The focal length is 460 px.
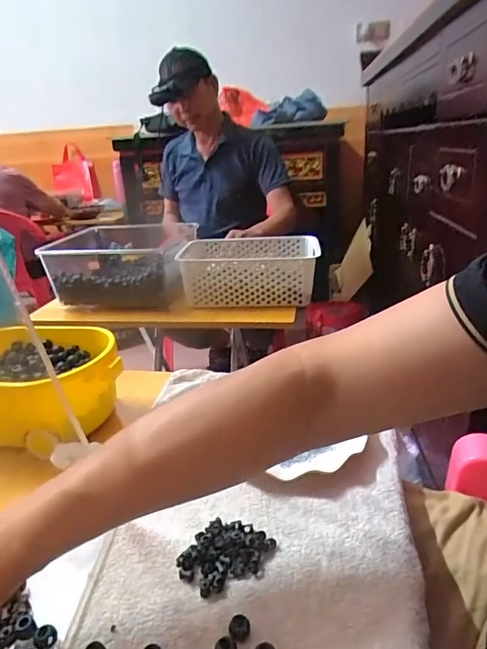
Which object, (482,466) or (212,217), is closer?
(482,466)

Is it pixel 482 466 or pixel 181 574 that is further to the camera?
pixel 482 466

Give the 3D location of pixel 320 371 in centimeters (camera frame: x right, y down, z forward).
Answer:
(5.6, 3.4, 32.9)

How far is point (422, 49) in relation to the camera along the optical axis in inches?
43.08

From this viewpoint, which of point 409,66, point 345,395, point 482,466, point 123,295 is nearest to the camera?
point 345,395

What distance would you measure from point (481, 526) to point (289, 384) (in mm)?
290

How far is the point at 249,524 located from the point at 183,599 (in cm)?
8.3

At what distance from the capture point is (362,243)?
1.919 m

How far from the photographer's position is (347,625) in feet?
1.093

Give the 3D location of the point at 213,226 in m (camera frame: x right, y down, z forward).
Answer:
(-0.113, -0.369, 1.710)

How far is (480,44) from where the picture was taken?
721 mm

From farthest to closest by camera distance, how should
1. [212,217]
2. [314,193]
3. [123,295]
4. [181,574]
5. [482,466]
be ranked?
[314,193] > [212,217] > [123,295] > [482,466] > [181,574]

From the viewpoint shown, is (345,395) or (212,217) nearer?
(345,395)

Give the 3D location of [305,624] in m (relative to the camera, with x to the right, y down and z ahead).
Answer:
(0.045, 0.222, 0.336)

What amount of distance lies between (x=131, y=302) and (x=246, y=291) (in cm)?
30.7

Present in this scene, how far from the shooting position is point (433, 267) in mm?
964

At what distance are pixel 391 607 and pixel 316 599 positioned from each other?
5.6 cm

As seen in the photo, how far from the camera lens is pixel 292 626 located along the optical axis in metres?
0.336

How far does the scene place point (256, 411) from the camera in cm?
33.1

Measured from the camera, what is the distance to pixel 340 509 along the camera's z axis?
0.431 meters

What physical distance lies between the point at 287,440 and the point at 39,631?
222 mm

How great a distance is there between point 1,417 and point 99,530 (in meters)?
0.266

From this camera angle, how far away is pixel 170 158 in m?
1.629
